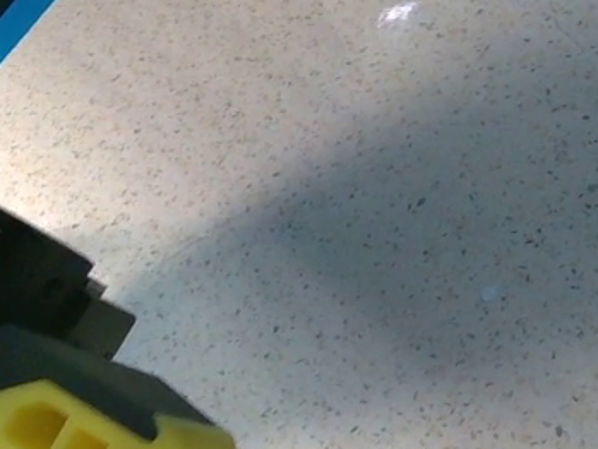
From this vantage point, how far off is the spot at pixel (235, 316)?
around 15.2 in

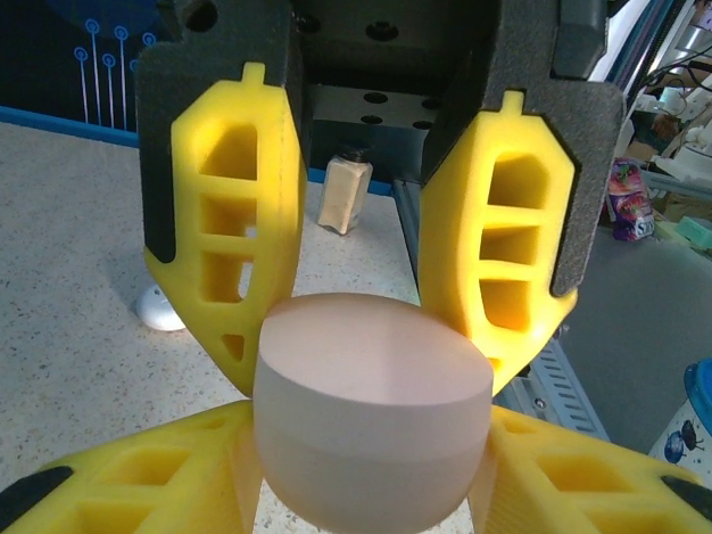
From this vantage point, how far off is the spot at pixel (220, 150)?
around 3.2 in

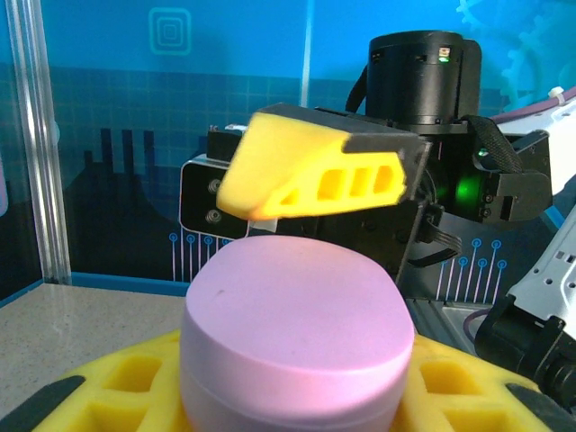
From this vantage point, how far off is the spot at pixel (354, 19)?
around 23.2 in

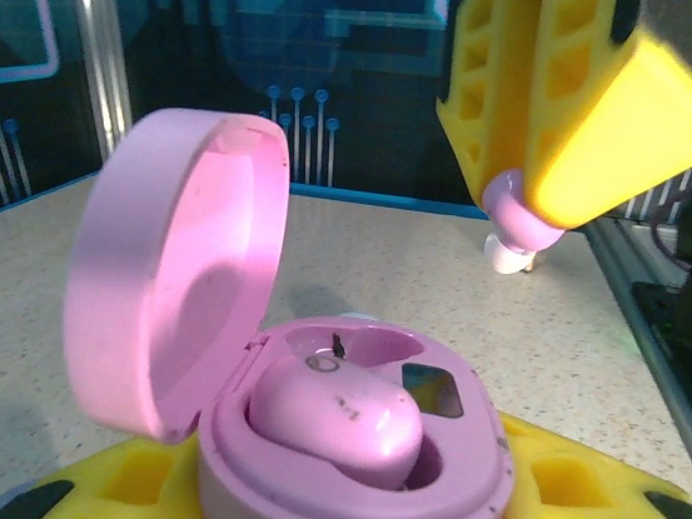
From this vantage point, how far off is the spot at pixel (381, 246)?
around 21.7 in

